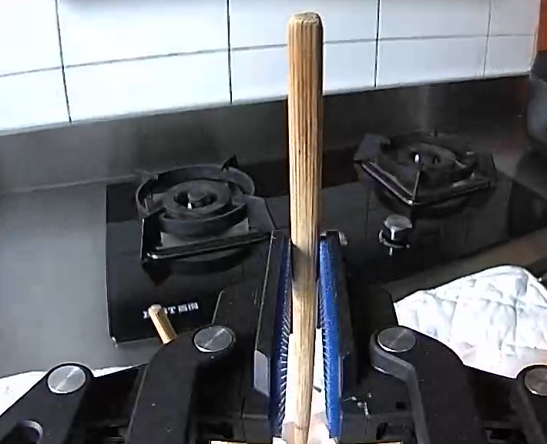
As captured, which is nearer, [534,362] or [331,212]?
[534,362]

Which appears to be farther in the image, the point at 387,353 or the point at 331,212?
the point at 331,212

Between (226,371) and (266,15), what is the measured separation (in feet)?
2.958

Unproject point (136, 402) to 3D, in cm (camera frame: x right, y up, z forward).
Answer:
(-2.2, -3.0, 7.2)

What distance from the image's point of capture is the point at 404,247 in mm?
702

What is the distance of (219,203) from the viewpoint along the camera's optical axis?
2.443 ft

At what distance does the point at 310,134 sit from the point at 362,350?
49 millimetres

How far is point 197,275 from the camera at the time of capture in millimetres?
657

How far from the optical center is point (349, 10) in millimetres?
916

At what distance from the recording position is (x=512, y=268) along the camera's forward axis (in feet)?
1.929

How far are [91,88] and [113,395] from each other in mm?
881

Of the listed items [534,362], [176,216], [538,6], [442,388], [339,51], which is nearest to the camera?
[442,388]

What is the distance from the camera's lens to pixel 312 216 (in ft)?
0.385

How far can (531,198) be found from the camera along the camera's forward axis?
0.793 meters

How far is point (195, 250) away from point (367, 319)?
2.024 ft

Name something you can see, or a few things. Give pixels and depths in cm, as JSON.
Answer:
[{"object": "single chopstick", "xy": [303, 128], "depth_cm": 10.6}]

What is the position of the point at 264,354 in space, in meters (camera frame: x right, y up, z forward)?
(-0.002, -0.024, 0.083)

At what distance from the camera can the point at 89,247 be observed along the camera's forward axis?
716 millimetres
